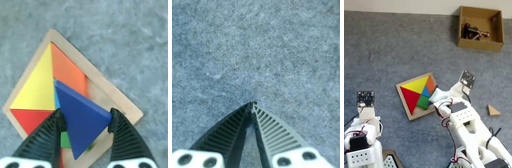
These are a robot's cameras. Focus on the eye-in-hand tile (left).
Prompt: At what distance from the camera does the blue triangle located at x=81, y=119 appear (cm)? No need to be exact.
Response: 11 cm from the camera.

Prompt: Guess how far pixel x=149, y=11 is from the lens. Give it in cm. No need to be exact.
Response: Approximately 12 cm.

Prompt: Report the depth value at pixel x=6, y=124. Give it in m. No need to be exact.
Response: 0.22 m or so.

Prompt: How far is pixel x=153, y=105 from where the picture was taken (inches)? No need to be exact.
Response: The camera is 5 in from pixel x=153, y=105.

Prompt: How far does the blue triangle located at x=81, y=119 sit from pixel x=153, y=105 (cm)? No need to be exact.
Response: Roughly 6 cm in a straight line.

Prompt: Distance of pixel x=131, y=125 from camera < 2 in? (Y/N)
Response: N

